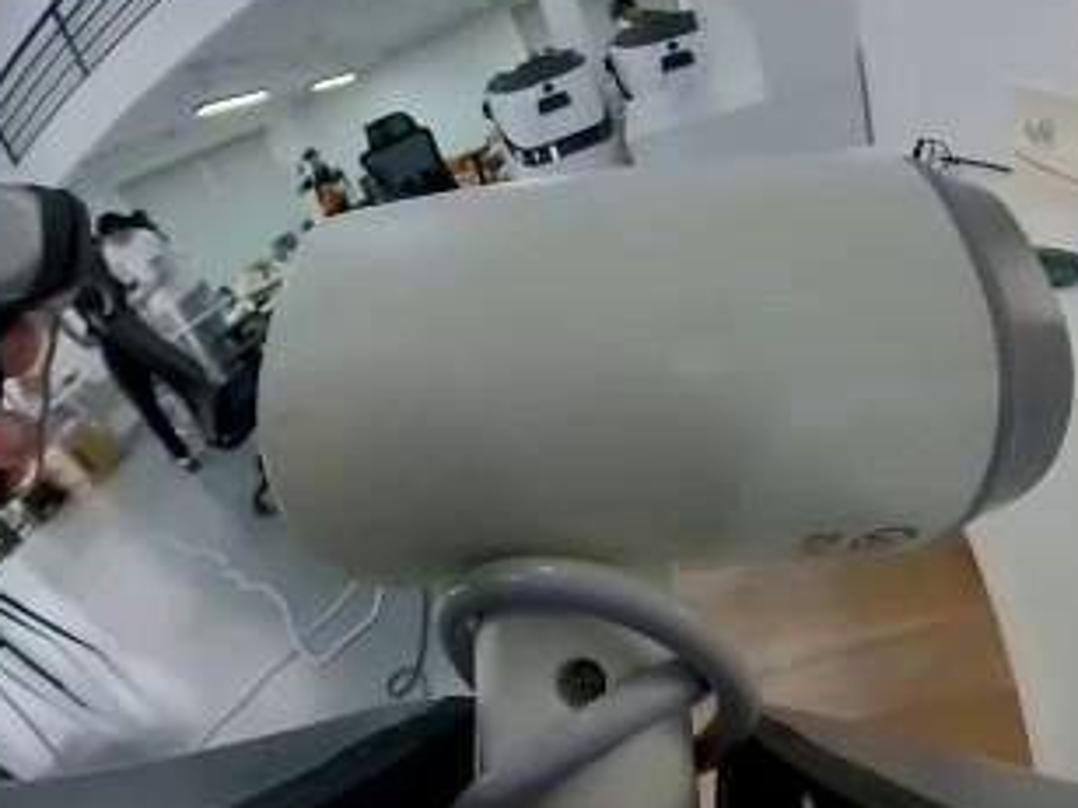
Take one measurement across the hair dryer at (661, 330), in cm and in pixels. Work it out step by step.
Real size ≈ 6.1 cm
Endpoints: (649, 174), (679, 564)
Size in the image = √((679 − 649)² + (564 − 174)²) = 391 px
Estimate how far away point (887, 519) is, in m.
0.076
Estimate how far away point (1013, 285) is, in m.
0.067
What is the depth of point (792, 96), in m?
1.077
